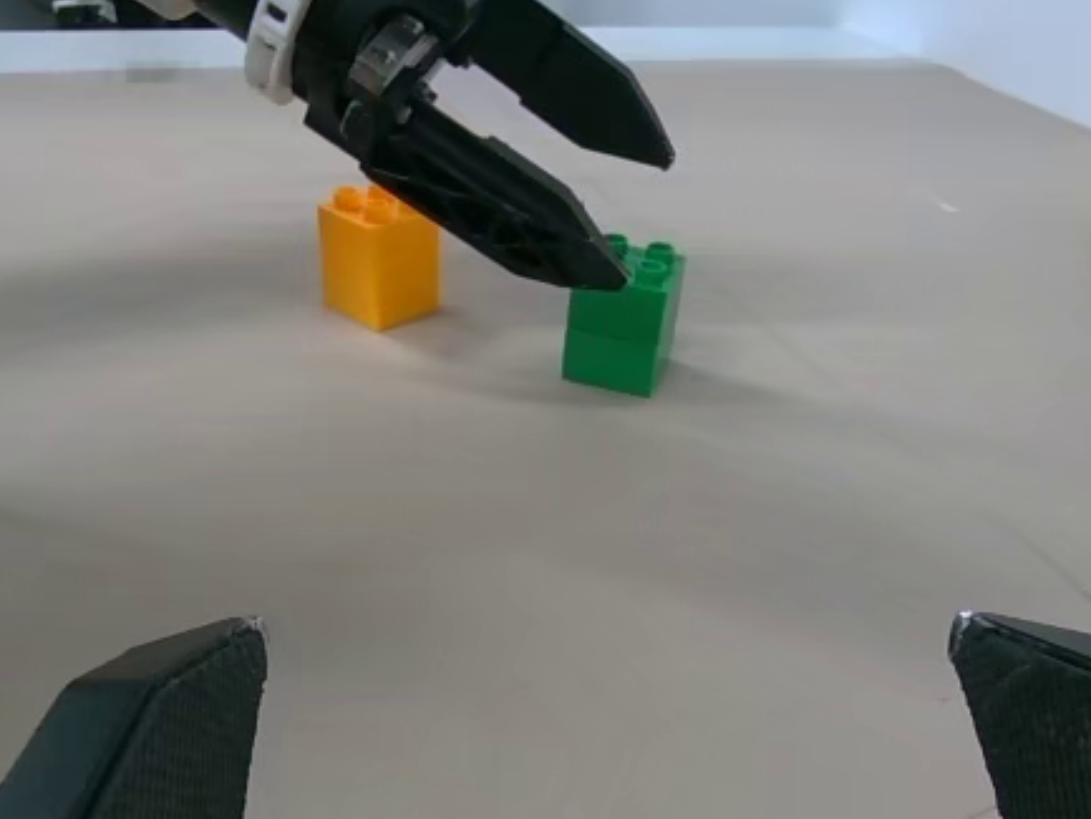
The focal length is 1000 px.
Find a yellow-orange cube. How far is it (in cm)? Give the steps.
Position in the image: (381, 245)
Edges: (321, 258), (439, 258)
Span in the image = 439 - 321 = 118 px
Actual span ≈ 4.4 cm
Distance from the camera = focal length * actual span / span in the image = 1000 * 4.4 / 118 = 37.3 cm
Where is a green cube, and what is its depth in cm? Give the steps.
Position in the image: (621, 331)
Edges: (611, 389), (633, 247)
Span in the image = sqrt((633 - 611)^2 + (389 - 247)^2) = 144 px
Actual span ≈ 4.9 cm
Distance from the camera = focal length * actual span / span in the image = 1000 * 4.9 / 144 = 34.0 cm
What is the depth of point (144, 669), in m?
0.080
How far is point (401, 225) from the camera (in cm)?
35.2
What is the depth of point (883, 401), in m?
0.356
